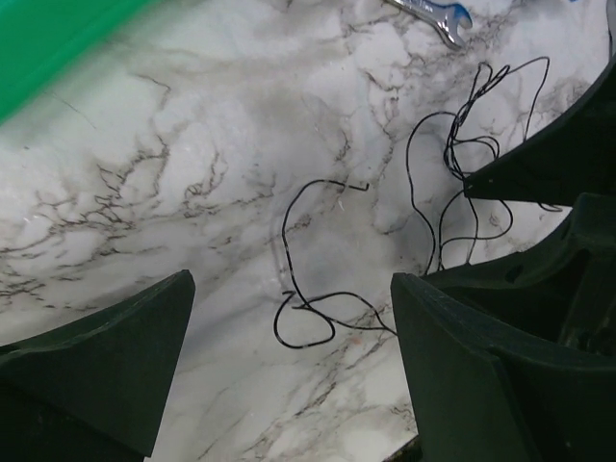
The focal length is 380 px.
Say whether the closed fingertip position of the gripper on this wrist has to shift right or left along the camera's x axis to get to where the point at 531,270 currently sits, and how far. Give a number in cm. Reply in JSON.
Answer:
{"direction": "right", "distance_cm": 9.0}

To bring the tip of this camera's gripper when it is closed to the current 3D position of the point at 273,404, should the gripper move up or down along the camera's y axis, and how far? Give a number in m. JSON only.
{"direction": "down", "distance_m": 0.074}

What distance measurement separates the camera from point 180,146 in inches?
6.89

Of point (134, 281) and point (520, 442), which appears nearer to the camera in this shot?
point (520, 442)

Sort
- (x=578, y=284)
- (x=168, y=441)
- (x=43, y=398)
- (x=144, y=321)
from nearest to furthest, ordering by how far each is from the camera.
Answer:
(x=43, y=398) → (x=144, y=321) → (x=578, y=284) → (x=168, y=441)

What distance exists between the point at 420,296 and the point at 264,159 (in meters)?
0.115

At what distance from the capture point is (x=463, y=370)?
0.280 feet

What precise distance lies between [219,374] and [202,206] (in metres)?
0.085

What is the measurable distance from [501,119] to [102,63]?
0.279 meters

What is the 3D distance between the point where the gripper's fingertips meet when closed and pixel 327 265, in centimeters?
7.3

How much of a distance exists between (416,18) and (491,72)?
0.083 meters

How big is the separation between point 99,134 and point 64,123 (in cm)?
1.3

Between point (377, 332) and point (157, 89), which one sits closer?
point (157, 89)

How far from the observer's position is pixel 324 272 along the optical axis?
0.219 meters

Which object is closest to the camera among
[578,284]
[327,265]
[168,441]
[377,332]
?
[578,284]

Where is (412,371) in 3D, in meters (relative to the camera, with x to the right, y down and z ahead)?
(0.034, 0.045, 0.125)

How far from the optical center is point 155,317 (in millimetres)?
112

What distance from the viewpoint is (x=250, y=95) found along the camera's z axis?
0.191 m

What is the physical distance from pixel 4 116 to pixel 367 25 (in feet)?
0.629

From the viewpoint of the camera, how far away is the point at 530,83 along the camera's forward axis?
1.037 ft

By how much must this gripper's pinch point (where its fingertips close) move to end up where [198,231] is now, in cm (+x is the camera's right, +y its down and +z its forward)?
(-4.7, -2.1, 3.2)

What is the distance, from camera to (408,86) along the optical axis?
0.245 meters

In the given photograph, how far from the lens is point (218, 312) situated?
18.8cm

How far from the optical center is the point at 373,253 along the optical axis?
0.778ft

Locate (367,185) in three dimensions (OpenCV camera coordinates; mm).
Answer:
(35, -31, 232)

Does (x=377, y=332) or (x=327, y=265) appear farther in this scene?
(x=377, y=332)

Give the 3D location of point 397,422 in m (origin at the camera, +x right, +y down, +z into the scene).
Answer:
(0.059, 0.127, 0.255)
